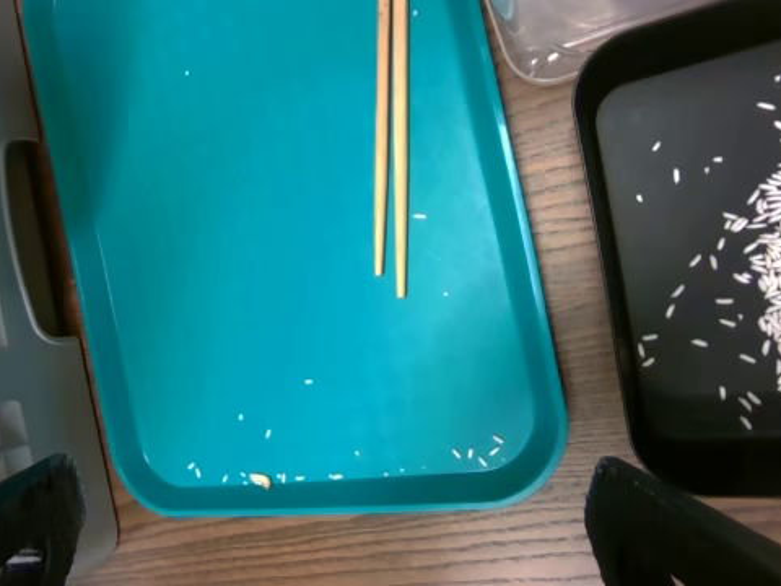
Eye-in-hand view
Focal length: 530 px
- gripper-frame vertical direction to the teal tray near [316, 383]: Down.
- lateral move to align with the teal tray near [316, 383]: 0.4 inches to the left.
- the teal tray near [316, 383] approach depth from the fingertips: 7.6 inches.
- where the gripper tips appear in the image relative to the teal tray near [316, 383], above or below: Below.
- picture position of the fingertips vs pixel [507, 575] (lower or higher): Higher.
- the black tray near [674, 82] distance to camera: 9.1 inches.
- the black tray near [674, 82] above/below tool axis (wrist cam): 2.3 inches up.
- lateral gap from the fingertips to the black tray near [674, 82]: 5.9 inches to the right.
